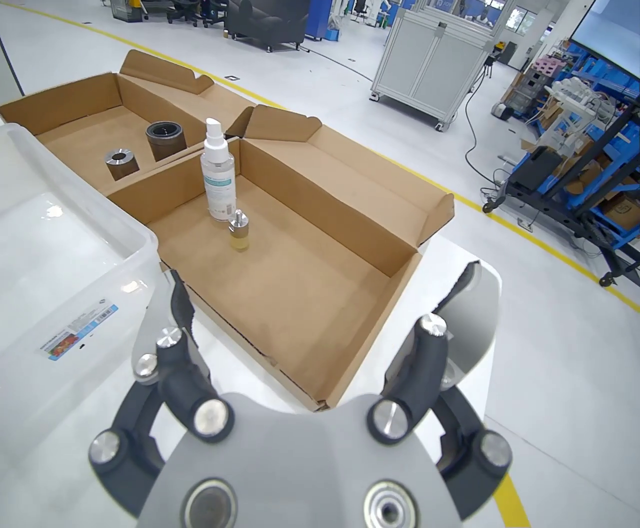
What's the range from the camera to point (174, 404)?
0.066 metres from the camera.
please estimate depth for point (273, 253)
0.342 metres.
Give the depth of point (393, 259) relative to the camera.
Looks like 0.337 metres.
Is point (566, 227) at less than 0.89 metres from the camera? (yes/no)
no
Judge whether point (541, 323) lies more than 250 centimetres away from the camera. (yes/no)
no
